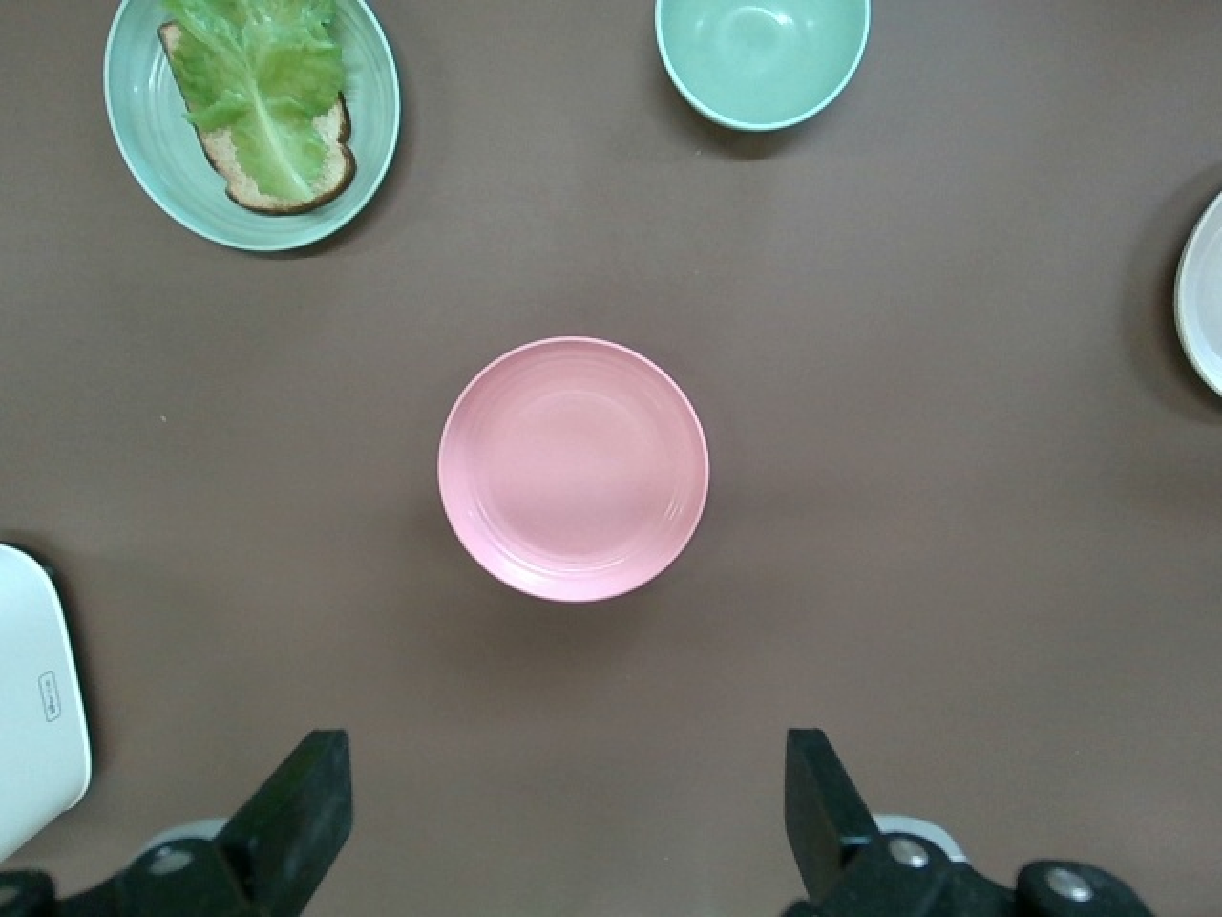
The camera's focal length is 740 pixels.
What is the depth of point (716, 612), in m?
0.585
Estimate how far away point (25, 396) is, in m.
0.557
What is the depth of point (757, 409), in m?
0.556
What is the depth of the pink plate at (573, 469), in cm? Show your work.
Physical size ~ 19.8 cm
Edges: (438, 469), (709, 469)
Apparent size = 709 - 438 = 271 px
Distance = focal length * physical size / apparent size = 740 * 19.8 / 271 = 54.1 cm
